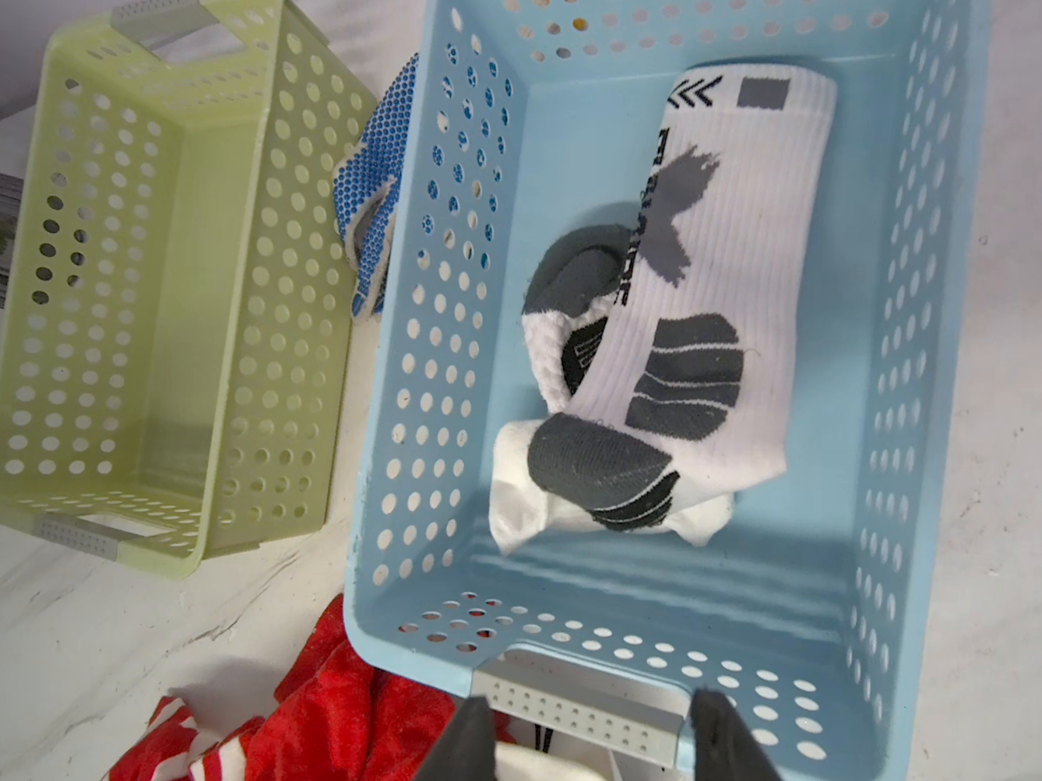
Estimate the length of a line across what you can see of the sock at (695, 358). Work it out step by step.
Physical span ~ 20.9 cm
Opposite edges: (629, 528), (809, 71)
Span in pixels = sqrt((809 - 629)**2 + (528 - 71)**2) = 491 px
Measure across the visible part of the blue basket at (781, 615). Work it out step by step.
Physical span ~ 21.0 cm
Opposite edges: (384, 327), (950, 399)
Span in pixels = sqrt((950 - 384)**2 + (399 - 327)**2) = 571 px
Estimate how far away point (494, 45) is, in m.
0.264
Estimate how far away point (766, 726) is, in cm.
18.5
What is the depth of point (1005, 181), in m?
0.226
